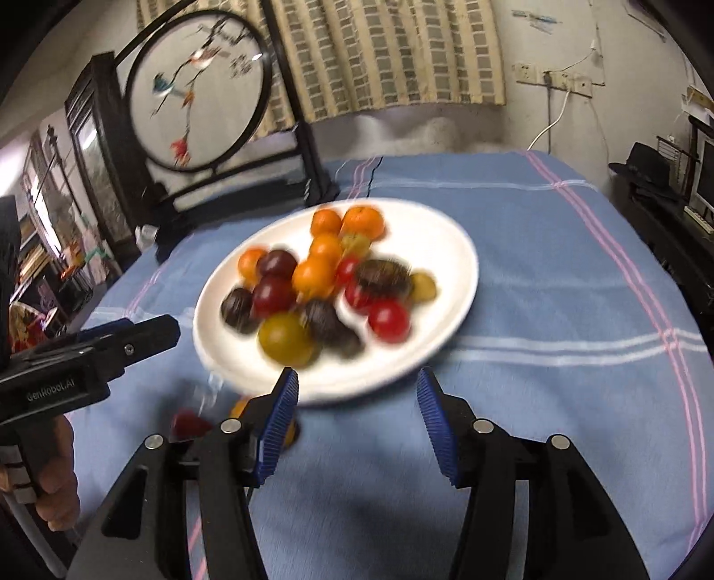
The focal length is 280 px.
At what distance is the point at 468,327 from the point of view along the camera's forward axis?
0.646 feet

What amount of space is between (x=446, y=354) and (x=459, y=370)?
0.051 ft

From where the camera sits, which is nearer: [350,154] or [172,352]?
[172,352]

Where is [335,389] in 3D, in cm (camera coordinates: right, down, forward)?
(-1.3, 4.7, 14.5)

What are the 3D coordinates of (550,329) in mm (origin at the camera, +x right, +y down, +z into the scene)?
(148, 20, 174)

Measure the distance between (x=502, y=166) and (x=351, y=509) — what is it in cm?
54.2

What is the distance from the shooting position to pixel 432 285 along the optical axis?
7.96 inches

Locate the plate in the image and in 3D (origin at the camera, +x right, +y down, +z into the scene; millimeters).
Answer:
[438,249], at (76, -52, 250)

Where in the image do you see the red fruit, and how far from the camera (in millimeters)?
(190,424), 158 millimeters

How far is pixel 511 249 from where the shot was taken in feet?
0.827

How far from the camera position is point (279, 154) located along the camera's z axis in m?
0.351

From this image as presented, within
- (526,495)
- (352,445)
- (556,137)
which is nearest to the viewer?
(526,495)

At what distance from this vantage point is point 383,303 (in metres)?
0.187

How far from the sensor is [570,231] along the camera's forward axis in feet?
0.803

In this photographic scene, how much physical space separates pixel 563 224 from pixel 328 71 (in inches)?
33.68

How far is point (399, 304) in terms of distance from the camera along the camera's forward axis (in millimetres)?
187

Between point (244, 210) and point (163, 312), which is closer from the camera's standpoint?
point (163, 312)

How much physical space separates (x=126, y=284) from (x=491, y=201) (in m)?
0.660

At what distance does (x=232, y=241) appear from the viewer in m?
0.399
